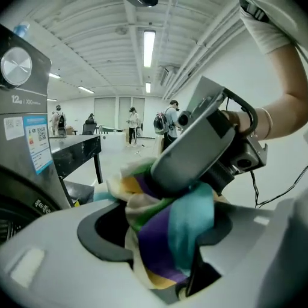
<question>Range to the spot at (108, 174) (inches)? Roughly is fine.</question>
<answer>~67 in.</answer>
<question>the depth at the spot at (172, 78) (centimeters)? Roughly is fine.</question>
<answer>~258 cm.</answer>
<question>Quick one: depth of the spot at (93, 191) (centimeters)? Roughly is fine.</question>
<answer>~76 cm.</answer>
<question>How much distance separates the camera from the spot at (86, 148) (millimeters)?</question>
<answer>~558 mm.</answer>
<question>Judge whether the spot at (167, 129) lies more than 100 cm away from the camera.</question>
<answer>Yep.</answer>
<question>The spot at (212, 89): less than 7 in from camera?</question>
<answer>Yep.</answer>
